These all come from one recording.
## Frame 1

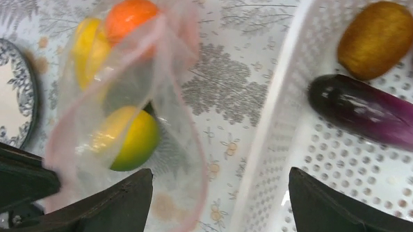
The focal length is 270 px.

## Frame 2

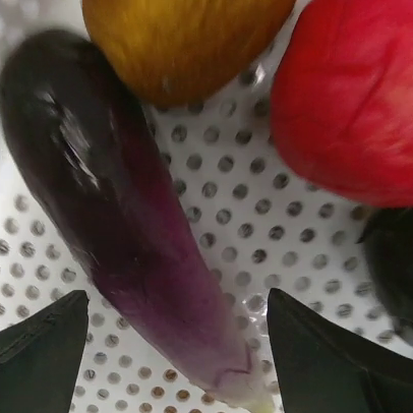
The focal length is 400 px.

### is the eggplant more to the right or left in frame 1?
right

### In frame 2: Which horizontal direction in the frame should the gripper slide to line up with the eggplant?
left

